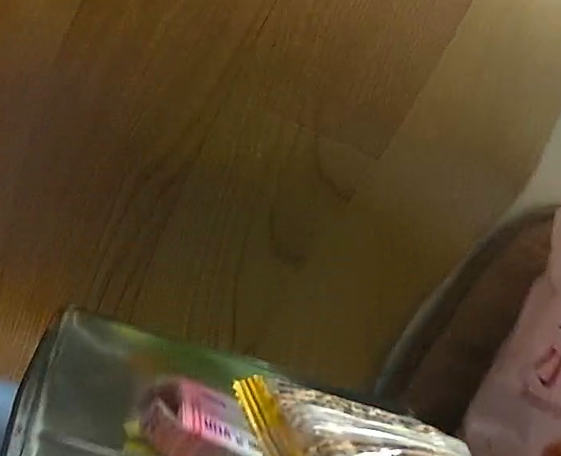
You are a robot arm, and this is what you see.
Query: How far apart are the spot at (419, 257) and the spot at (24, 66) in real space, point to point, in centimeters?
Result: ~24.8cm.
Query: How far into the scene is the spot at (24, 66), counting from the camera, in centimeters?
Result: ~26.4cm.
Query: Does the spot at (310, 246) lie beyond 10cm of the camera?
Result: Yes.
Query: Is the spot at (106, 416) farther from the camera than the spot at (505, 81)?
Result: No.
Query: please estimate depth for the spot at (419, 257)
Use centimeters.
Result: ~34.8cm.
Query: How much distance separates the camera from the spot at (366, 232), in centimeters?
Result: ~33.4cm.
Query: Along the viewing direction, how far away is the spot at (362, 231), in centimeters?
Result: ~33.3cm.
